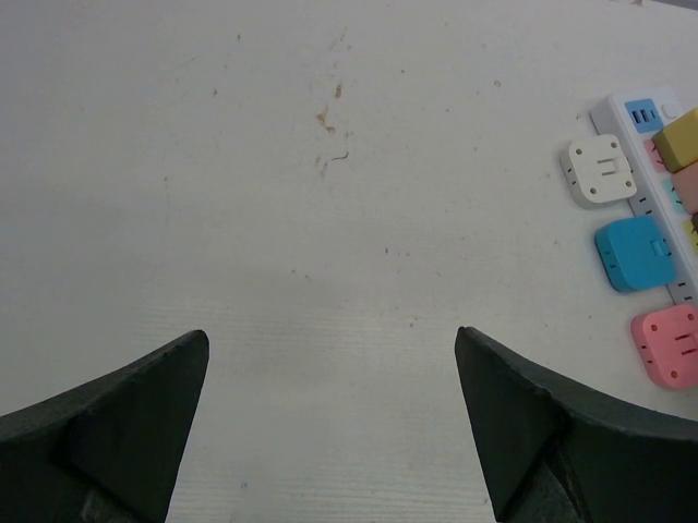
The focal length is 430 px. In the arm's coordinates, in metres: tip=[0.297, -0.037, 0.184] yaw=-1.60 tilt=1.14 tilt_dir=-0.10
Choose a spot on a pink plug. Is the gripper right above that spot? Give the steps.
Pink plug: at (665, 335)
Where the gripper would land: (304, 366)
Error right in the picture ≈ 0.301 m
Error up in the picture ≈ 0.027 m
Picture right, in the arm's axes = (cos(yaw), sin(yaw)) = (cos(-1.60), sin(-1.60)) = (-0.029, -1.000)
Picture up, in the arm's axes = (-sin(yaw), cos(yaw)) = (1.000, -0.029)
Move = error right × picture right + error up × picture up = 0.301 × (-0.029, -1.000) + 0.027 × (1.000, -0.029) = (0.018, -0.302) m
Goal = tip + move = (0.297, -0.037) + (0.018, -0.302) = (0.315, -0.339) m
Distance to move = √(0.018² + (-0.302)²) = 0.303 m
Lined up (within 0.02 m)? 0.303 ≥ 0.02, so no
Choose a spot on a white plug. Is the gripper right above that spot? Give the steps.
White plug: at (594, 162)
Where the gripper would land: (304, 366)
Error right in the picture ≈ 0.263 m
Error up in the picture ≈ 0.186 m
Picture right, in the arm's axes = (cos(yaw), sin(yaw)) = (cos(-1.60), sin(-1.60)) = (-0.029, -1.000)
Picture up, in the arm's axes = (-sin(yaw), cos(yaw)) = (1.000, -0.029)
Move = error right × picture right + error up × picture up = 0.263 × (-0.029, -1.000) + 0.186 × (1.000, -0.029) = (0.178, -0.268) m
Goal = tip + move = (0.297, -0.037) + (0.178, -0.268) = (0.475, -0.305) m
Distance to move = √(0.178² + (-0.268)²) = 0.322 m
Lined up (within 0.02 m)? 0.322 ≥ 0.02, so no
